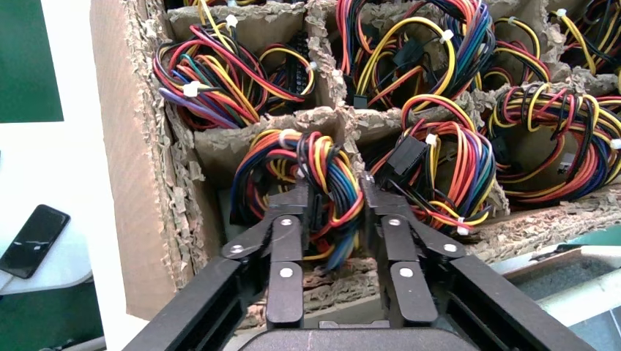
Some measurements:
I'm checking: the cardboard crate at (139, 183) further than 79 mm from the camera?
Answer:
yes
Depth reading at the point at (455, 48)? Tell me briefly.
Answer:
The depth is 184 mm.
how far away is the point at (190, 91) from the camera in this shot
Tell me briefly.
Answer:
The depth is 145 mm.
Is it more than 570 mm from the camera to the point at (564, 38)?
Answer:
no
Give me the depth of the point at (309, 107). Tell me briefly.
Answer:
I'd say 209 mm.
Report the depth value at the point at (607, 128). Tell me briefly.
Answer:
181 mm from the camera.
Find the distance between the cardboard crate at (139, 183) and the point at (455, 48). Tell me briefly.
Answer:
My estimate is 187 mm.
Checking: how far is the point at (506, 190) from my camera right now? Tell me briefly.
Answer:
Roughly 254 mm.
